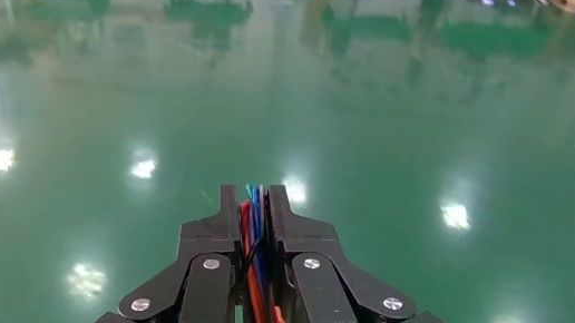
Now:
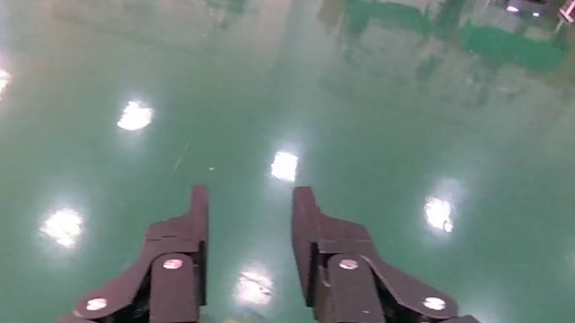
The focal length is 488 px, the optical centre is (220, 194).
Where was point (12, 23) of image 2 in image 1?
[12, 94]
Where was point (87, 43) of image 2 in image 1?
[78, 100]
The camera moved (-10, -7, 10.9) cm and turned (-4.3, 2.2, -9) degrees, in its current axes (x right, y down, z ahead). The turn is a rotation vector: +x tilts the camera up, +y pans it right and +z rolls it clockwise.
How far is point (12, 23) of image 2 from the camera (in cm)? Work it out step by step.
Same point in image 1: (12, 94)
Lens distortion: small
With the camera's turn undone = (12, 94) rotated by (4.3, -2.2, 9) degrees = (7, 19)
Parallax in x = 7 - 12 = -5 px, too small to triangulate
Depth by eye ≈ 273.4 cm
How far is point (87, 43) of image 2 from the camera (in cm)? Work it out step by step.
Same point in image 1: (78, 100)
Lens distortion: small
With the camera's turn undone = (78, 100) rotated by (4.3, -2.2, 9) degrees = (75, 37)
Parallax in x = 75 - 87 = -12 px
Pixels from centre = 75 - 220 = -145 px
Depth = (focal length × move right - pixels from centre × move ahead) / parallax = (488 × (-10) - (-145) × 10.9) / (-12) = (-4880 - (-1580.5)) / (-12) = -3299.5 / (-12) = 275.0 cm
